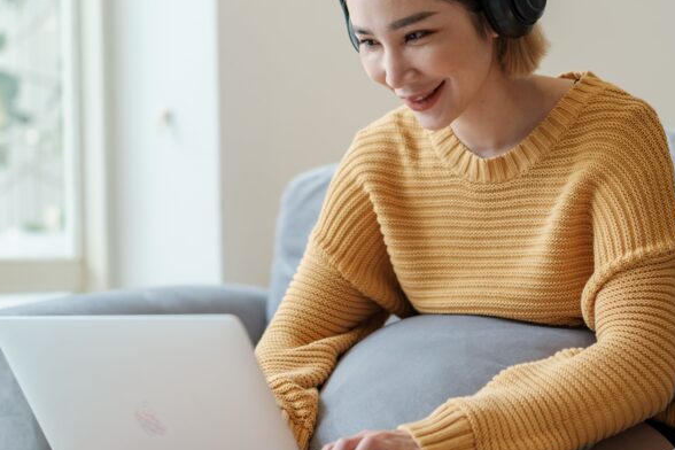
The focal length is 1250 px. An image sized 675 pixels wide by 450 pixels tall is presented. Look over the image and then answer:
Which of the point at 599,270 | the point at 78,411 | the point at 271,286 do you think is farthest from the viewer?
the point at 271,286

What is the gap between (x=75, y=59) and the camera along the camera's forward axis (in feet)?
9.33

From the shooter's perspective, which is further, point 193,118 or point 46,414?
point 193,118

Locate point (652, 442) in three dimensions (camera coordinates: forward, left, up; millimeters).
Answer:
(1280, -319, -220)

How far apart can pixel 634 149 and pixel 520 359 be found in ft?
0.83

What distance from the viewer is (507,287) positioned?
1404 millimetres

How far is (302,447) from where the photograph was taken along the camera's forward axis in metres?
1.34

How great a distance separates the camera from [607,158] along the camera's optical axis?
132 centimetres

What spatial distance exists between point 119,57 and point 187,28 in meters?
0.21

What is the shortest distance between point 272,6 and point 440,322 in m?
1.38

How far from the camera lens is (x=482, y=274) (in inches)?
56.2

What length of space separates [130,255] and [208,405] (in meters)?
1.91

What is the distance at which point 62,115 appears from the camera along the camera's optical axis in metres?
2.85

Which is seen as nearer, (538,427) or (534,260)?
(538,427)

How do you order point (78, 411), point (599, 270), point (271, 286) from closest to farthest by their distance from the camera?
point (78, 411), point (599, 270), point (271, 286)

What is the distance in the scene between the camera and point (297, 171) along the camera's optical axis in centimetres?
264

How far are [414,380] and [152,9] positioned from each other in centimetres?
166

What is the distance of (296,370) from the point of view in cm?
142

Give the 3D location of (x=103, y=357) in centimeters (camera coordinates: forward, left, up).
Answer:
(100, 19, -11)

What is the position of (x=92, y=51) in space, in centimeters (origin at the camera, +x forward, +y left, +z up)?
(284, 56, 40)

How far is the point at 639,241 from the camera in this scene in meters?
1.27

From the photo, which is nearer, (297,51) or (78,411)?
(78,411)

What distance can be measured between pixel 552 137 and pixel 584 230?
108mm
